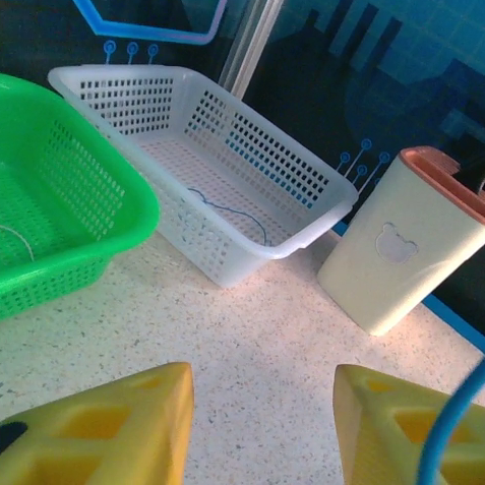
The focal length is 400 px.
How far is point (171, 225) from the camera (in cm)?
44.1
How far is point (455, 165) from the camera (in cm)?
48.7
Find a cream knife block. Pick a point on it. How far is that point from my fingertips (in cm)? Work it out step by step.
Where the fingertips would meet: pixel (262, 385), depth ≈ 9.3 cm
Cream knife block: pixel (410, 252), depth ≈ 44.0 cm
Ahead = object depth - fingertip depth = 44.0 - 9.3 = 34.7 cm
Right of the fingertips ≈ 16.9 cm
Down from the fingertips ≈ -2.1 cm
Straight-line distance = √(ahead² + right² + down²) = √(34.7² + 16.9² + (-2.1)²) = 38.7 cm
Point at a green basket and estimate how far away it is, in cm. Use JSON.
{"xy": [85, 231], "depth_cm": 41.5}
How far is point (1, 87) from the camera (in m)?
0.405
